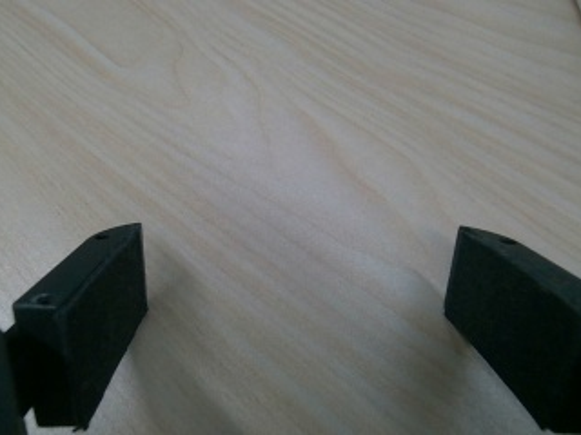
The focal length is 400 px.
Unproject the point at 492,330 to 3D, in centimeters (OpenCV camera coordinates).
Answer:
(3.9, 2.2, 7.9)

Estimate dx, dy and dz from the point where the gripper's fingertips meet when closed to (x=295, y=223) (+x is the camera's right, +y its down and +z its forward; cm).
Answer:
(0.2, -0.5, 0.4)

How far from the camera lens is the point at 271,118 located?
13.5cm

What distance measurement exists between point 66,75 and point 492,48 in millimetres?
163

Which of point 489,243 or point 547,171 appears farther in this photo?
point 547,171

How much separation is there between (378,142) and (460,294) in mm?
60

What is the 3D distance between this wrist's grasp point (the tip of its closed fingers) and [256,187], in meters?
0.020

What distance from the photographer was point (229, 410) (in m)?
0.091

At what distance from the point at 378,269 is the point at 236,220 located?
4.2cm

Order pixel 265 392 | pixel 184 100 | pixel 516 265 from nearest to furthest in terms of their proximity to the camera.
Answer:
pixel 516 265 → pixel 265 392 → pixel 184 100

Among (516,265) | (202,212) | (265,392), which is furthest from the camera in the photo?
(202,212)

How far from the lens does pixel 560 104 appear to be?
0.480ft

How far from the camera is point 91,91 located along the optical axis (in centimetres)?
13.5

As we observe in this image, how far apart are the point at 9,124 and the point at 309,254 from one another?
11.0 cm

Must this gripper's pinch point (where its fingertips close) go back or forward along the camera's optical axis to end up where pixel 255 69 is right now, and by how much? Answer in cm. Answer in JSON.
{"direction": "forward", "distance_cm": 3.3}

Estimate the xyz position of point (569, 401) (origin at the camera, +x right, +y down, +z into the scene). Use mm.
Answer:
(44, 29, 66)

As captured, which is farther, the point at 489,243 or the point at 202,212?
the point at 202,212

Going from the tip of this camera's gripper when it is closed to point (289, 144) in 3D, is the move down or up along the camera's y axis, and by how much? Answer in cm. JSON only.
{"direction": "up", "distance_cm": 3.1}

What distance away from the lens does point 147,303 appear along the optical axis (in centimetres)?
10.1

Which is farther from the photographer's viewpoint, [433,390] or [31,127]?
[31,127]

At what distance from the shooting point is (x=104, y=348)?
0.066 meters

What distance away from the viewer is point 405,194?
0.406ft

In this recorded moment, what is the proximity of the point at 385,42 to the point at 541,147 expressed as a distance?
6.8 cm

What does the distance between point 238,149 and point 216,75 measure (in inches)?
1.41

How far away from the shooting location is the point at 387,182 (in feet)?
0.412

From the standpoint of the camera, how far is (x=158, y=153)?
124mm

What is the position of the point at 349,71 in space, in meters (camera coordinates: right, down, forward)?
(0.021, -0.054, 0.148)
